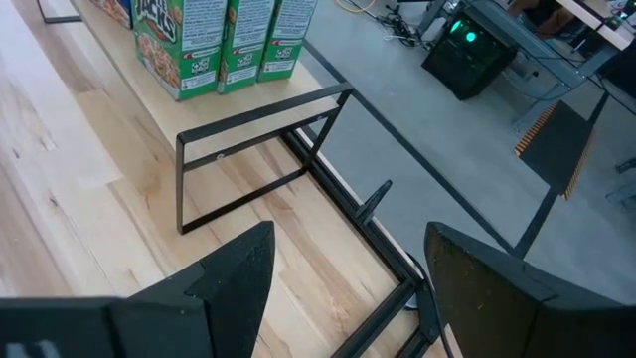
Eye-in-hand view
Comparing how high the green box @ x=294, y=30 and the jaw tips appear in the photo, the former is higher.
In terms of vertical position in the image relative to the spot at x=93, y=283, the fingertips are further up.
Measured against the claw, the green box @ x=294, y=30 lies left.
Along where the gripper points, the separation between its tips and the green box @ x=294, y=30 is 0.254 meters.
